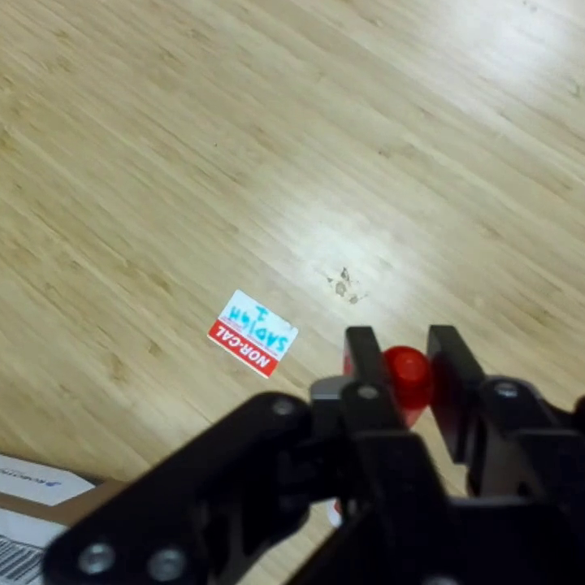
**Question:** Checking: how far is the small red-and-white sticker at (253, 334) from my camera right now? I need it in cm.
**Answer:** 38.8 centimetres or so.

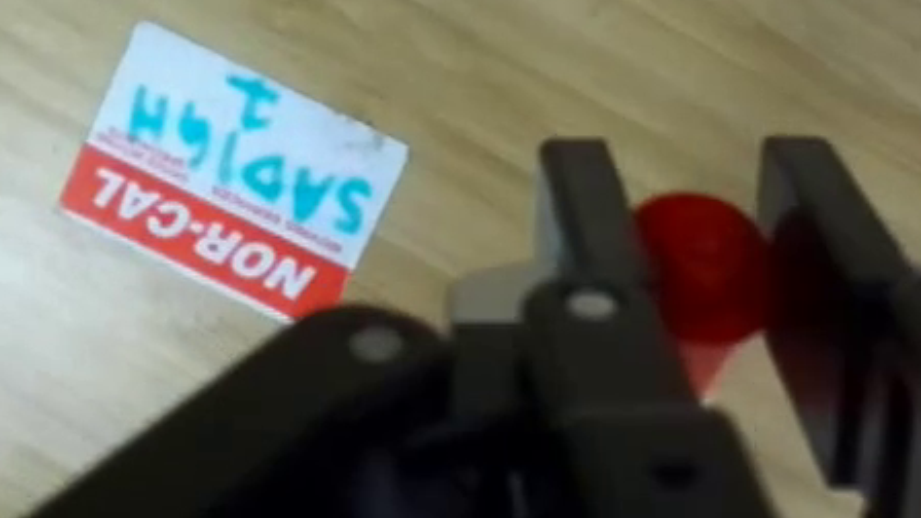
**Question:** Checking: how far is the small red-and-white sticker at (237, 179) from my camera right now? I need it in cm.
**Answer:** 25.6 centimetres or so.

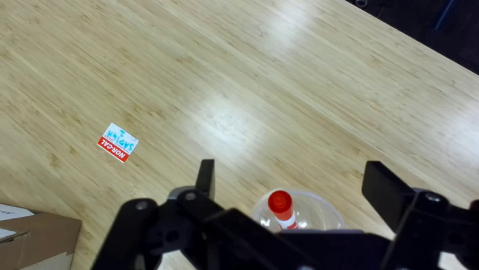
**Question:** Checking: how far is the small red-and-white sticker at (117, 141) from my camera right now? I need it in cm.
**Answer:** 38.4 centimetres or so.

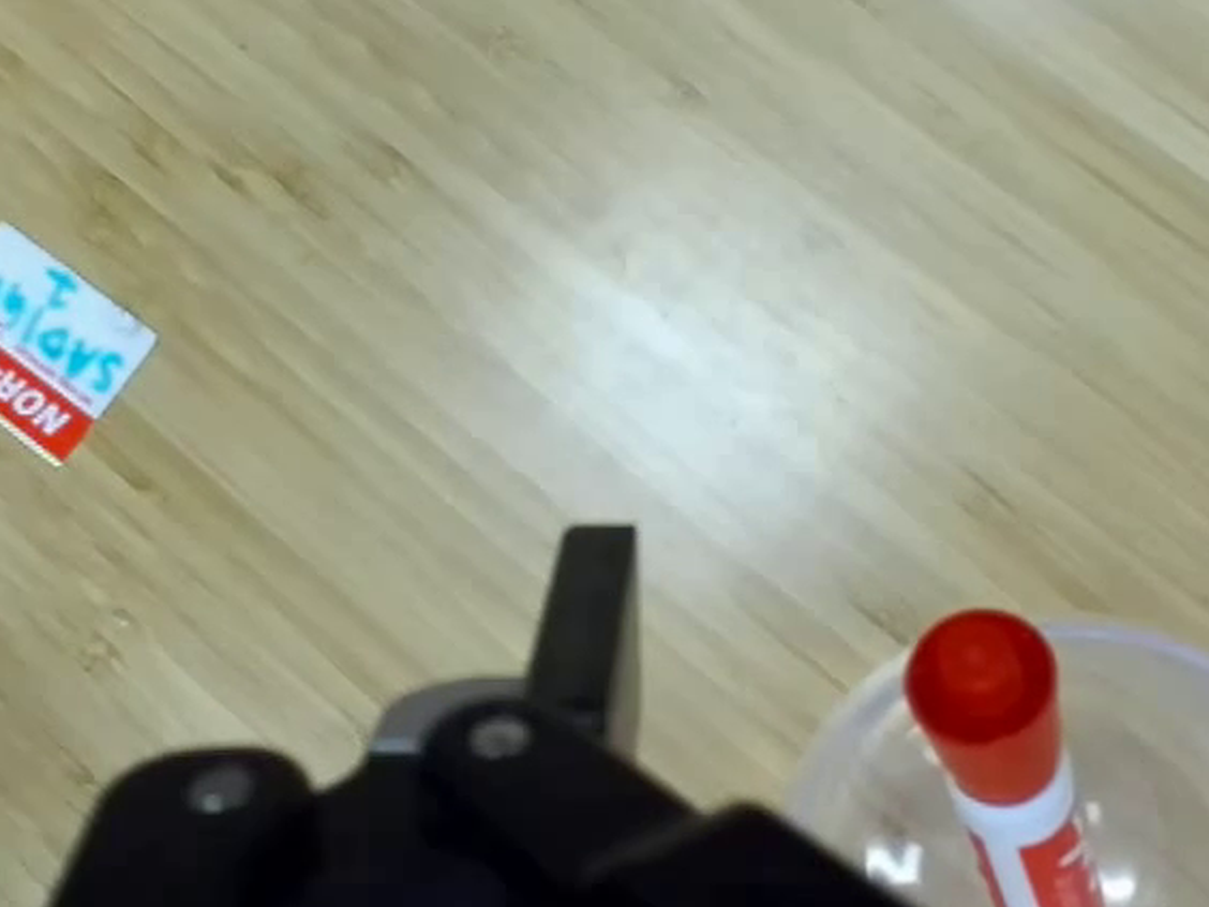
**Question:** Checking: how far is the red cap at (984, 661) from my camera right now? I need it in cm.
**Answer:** 18.7 centimetres or so.

